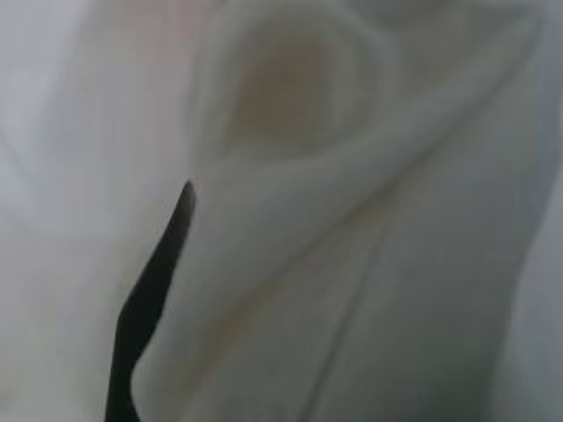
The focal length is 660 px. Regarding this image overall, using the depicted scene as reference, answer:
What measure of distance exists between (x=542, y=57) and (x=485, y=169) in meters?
0.01

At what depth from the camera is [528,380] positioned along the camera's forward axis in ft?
0.23

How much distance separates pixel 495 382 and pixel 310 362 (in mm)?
18

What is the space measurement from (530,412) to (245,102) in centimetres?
4.6

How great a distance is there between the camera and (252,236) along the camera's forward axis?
75 millimetres

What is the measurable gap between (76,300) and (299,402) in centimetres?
11.5

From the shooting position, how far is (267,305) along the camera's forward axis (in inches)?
2.89

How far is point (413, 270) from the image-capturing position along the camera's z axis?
69 millimetres

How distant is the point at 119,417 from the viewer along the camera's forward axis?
77 millimetres

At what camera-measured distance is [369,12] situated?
2.95 inches

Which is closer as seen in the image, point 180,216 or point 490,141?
point 490,141

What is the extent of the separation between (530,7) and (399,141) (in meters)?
0.02

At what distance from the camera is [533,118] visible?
0.07 metres

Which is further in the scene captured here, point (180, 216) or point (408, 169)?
point (180, 216)

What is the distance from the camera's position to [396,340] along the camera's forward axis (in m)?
0.07

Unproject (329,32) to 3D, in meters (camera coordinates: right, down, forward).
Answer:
(0.005, -0.021, 0.076)

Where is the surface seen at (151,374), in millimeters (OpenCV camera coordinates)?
(-15, 19, 78)

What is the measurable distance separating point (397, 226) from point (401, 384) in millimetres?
16

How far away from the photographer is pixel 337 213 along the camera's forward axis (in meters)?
0.07

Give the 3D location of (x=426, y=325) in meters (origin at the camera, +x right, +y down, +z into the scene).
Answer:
(0.014, 0.011, 0.069)
